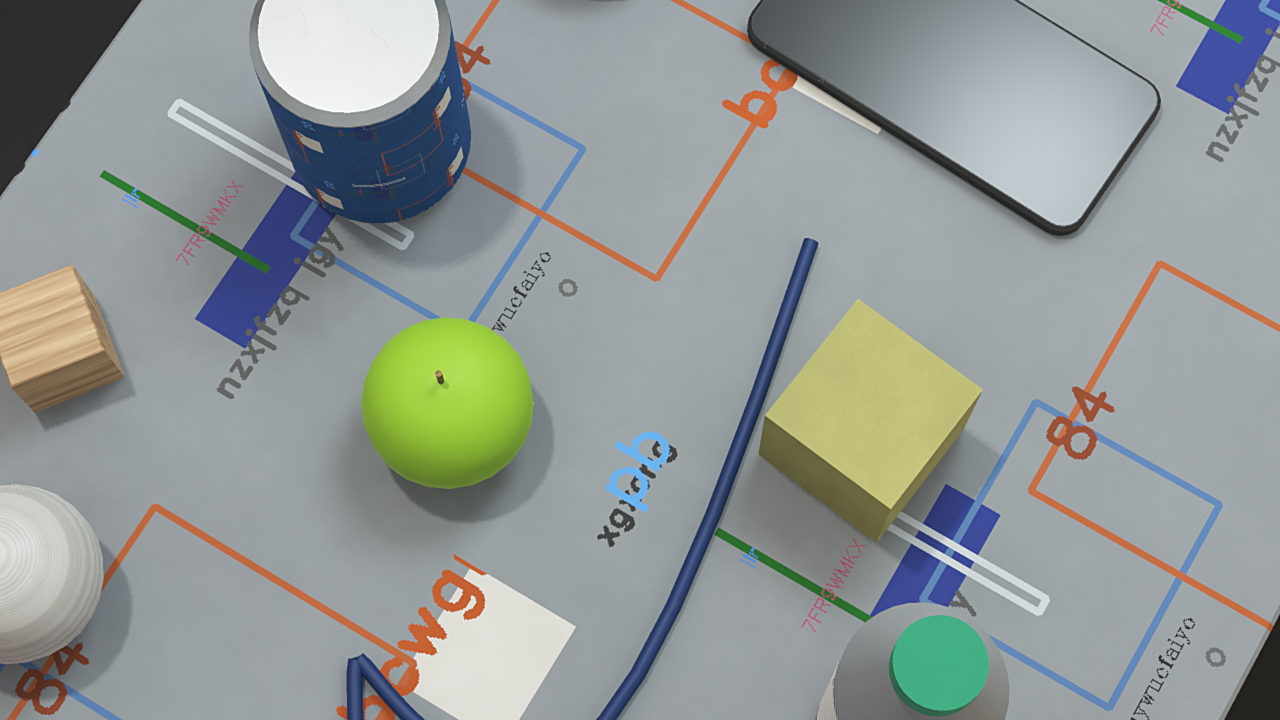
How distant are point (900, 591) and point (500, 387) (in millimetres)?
175

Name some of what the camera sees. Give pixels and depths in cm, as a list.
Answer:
- can [365,101]: 85.4 cm

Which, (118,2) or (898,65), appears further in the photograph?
(118,2)

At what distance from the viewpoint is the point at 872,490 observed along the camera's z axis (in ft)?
2.840

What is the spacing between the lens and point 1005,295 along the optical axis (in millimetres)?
948

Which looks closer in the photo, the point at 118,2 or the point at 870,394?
the point at 870,394

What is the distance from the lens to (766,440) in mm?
903

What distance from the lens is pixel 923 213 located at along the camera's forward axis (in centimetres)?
95.8

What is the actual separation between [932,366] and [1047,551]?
0.095 meters

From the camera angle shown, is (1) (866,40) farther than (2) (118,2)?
No

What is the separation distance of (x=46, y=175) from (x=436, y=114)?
18.5cm

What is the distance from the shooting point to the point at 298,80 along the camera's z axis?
33.74 inches

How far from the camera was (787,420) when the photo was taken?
87.4cm

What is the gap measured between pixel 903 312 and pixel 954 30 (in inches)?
4.79

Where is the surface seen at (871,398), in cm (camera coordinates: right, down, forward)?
(8.6, 1.4, 87.6)

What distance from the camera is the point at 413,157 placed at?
90.0cm

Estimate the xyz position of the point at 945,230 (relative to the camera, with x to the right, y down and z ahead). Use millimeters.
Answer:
(123, -52, 956)

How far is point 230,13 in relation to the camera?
0.985 meters
